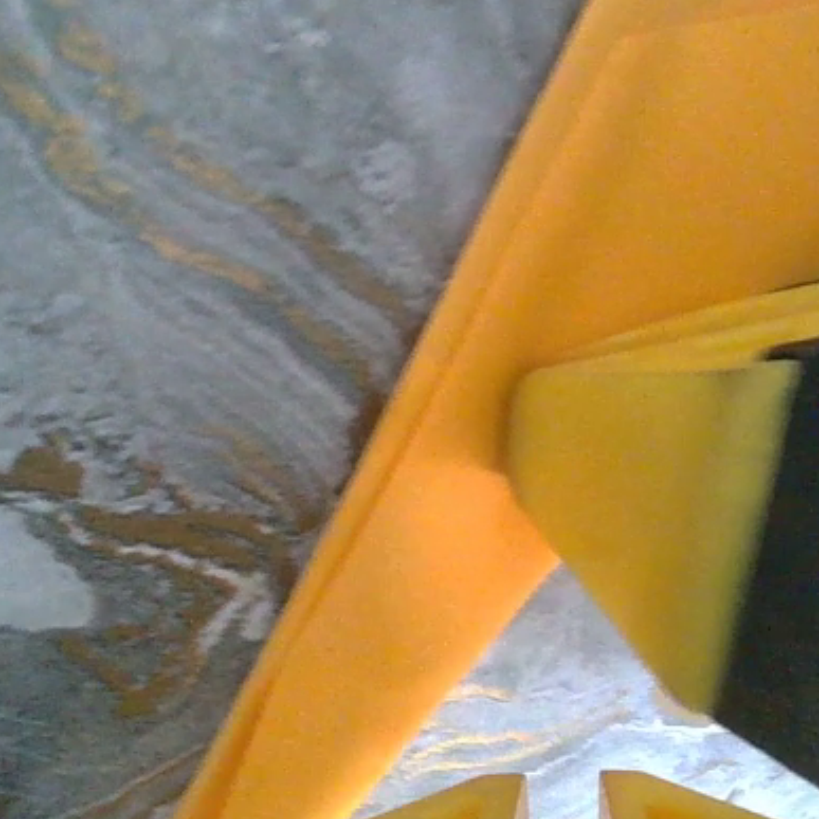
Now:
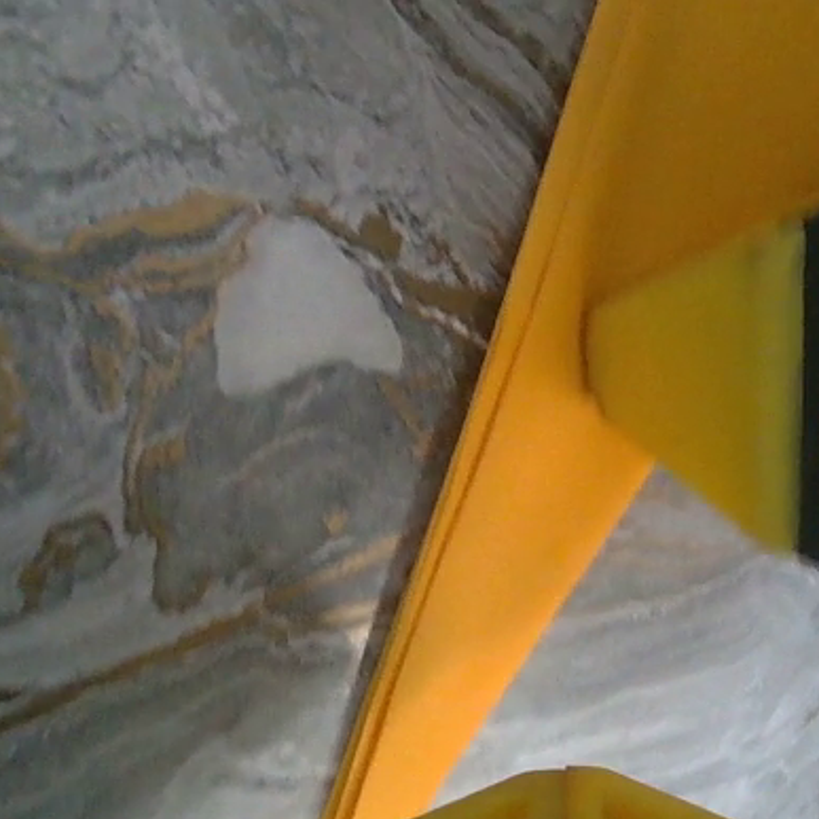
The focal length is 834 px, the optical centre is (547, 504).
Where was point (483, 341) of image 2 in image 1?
[219, 570]
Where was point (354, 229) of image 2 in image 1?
[4, 470]
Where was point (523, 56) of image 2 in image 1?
[270, 224]
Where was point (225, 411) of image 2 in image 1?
out of view
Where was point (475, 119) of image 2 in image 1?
[194, 310]
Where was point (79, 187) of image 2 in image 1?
out of view
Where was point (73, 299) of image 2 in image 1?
out of view
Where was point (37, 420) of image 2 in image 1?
out of view
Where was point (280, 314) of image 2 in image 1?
out of view
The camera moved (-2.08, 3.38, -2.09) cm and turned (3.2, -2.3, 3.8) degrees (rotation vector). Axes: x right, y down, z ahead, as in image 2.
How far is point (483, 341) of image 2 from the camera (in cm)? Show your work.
In image 1: (219, 570)
Lens distortion: small
Corrected for the turn = (219, 570) rotated by (-3.2, 2.3, -3.8) degrees = (262, 636)
Shift in y = 636 - 341 = 295 px
Pixels from centre = 636 - 504 = 132 px
Depth = (focal length * move down - pixels from centre * move ahead) / shift = (834 * 3.38 - 132 * (-2.09)) / 295 = (2818.92 - (-275.88)) / 295 = 3094.8 / 295 = 10.5 cm
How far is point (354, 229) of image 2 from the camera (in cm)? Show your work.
In image 1: (4, 470)
Lens distortion: small
Corrected for the turn = (4, 470) rotated by (-3.2, 2.3, -3.8) degrees = (51, 551)
Shift in y = 551 - 229 = 322 px
Pixels from centre = 551 - 504 = 47 px
Depth = (focal length * move down - pixels from centre * move ahead) / shift = (834 * 3.38 - 47 * (-2.09)) / 322 = (2818.92 - (-98.23)) / 322 = 2917.15 / 322 = 9.1 cm
